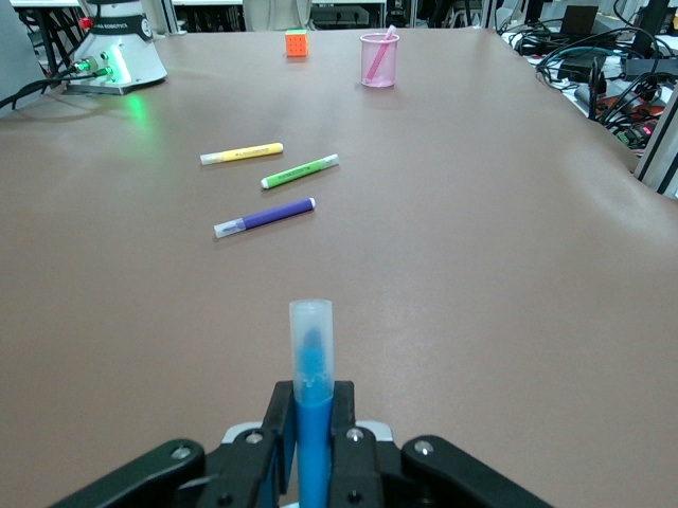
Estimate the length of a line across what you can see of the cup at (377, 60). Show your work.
Physical size ~ 7.6 cm
Opposite edges: (361, 60), (395, 60)
Apparent size = 395 - 361 = 34 px
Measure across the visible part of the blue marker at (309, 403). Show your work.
Physical size ~ 1.2 cm
Opposite edges: (296, 404), (331, 402)
Apparent size = sqrt((331 - 296)**2 + (404 - 402)**2) = 35 px
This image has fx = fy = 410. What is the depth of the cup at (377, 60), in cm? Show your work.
Distance = focal length * physical size / apparent size = 410 * 7.6 / 34 = 91.6 cm
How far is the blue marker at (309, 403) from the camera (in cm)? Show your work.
Distance = focal length * physical size / apparent size = 410 * 1.2 / 35 = 14.1 cm
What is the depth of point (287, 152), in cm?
67.4
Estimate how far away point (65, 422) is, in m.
0.31
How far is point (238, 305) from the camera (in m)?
0.40
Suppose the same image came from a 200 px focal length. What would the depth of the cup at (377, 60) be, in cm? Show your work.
Distance = focal length * physical size / apparent size = 200 * 7.6 / 34 = 44.7 cm
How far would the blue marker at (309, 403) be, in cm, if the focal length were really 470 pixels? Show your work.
Distance = focal length * physical size / apparent size = 470 * 1.2 / 35 = 16.1 cm
